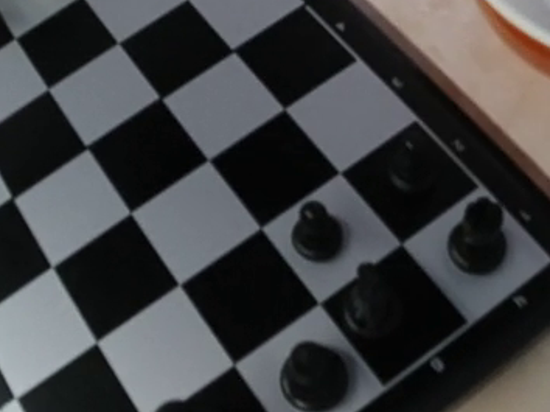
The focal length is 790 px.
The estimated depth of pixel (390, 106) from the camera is 26.4 cm.
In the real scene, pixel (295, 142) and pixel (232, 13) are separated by 6.1 cm, point to point.
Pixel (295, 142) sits 26.3 cm from the camera.
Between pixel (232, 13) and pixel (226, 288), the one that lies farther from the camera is pixel (232, 13).
